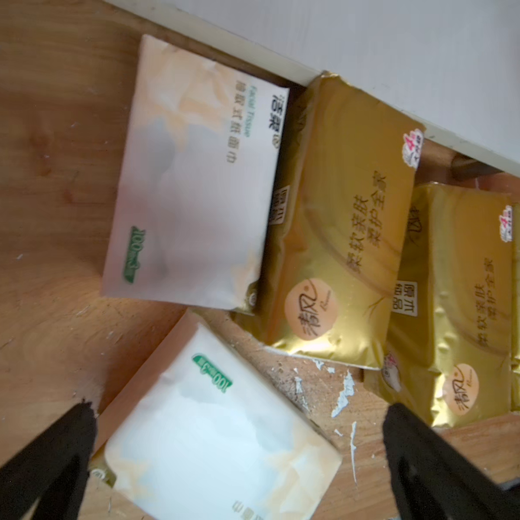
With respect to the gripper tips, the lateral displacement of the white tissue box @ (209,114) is fourteen millimetres to the left.
